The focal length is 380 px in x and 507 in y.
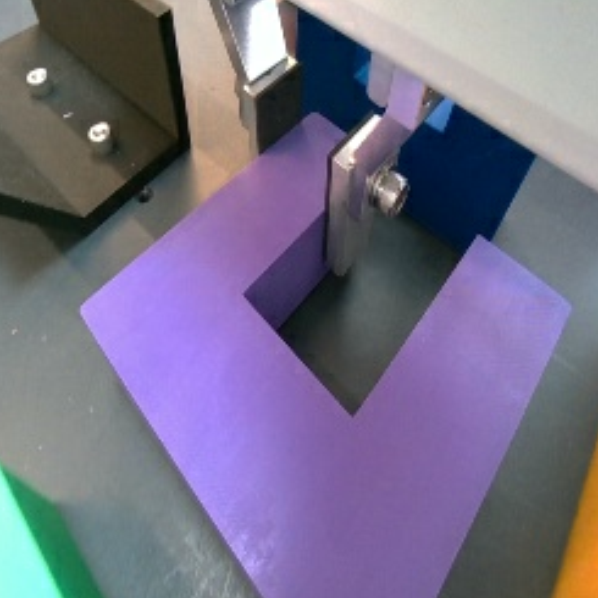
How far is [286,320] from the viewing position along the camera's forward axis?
14.2cm

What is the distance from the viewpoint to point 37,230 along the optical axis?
15.4 cm

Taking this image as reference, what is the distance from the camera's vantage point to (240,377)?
108 mm

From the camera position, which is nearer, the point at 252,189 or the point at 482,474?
the point at 482,474

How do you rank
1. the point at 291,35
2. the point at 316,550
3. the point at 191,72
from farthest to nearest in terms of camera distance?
the point at 291,35, the point at 191,72, the point at 316,550

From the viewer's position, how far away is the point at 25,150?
0.539 ft

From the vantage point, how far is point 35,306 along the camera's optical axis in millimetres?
138

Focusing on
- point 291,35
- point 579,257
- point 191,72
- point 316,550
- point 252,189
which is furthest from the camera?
point 291,35

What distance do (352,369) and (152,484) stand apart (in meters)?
0.071

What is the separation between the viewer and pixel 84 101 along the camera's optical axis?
0.182 metres

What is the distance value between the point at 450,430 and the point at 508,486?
0.036 m

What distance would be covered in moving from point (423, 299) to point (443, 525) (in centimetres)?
7.3

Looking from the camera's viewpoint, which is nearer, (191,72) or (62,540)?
(62,540)

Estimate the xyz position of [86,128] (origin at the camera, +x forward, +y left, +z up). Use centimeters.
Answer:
(17.3, 9.9, 6.0)

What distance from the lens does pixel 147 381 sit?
0.348ft

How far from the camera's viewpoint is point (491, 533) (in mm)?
114

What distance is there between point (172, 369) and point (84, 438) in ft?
0.124

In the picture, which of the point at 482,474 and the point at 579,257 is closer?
the point at 482,474

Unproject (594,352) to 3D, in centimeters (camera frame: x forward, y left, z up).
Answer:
(14.5, -11.1, -1.5)

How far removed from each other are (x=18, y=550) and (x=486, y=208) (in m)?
0.160

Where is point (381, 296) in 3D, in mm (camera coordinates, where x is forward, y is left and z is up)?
(150, -32, 1)

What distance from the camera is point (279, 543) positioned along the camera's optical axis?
0.292ft

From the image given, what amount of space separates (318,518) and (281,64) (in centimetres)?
11.8
